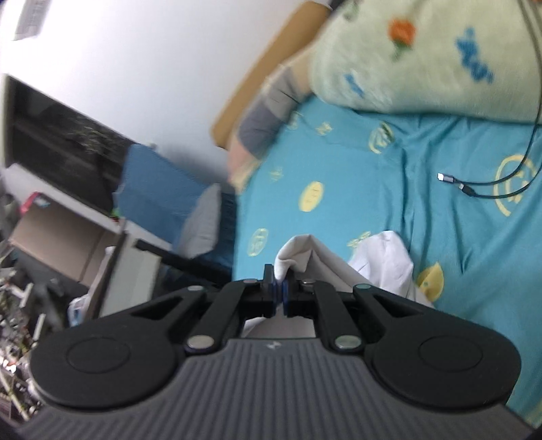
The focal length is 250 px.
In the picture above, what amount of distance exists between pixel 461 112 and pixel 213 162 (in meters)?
1.338

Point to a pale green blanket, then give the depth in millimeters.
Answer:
[423,58], 236 millimeters

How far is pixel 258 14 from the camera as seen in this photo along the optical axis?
88.6 cm

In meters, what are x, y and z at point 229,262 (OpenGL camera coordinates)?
(-0.218, -0.236, -1.151)

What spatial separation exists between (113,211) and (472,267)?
218.6 cm

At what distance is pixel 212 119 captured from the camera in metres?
1.249

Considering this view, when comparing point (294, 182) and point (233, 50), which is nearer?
point (294, 182)

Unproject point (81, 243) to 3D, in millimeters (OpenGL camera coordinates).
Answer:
(-1564, -257, -1569)

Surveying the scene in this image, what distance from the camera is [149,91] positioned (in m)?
1.106

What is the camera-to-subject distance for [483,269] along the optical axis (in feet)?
0.643

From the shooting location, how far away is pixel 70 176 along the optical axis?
1532 mm

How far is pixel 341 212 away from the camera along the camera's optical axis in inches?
17.43

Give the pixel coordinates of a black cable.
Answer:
(491, 183)

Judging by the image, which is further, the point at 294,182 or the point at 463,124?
the point at 294,182

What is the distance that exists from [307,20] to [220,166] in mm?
945

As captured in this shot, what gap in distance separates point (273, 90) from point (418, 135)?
585mm

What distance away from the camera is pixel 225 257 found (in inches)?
44.97

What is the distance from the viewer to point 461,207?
0.262 meters

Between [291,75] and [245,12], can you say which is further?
[245,12]
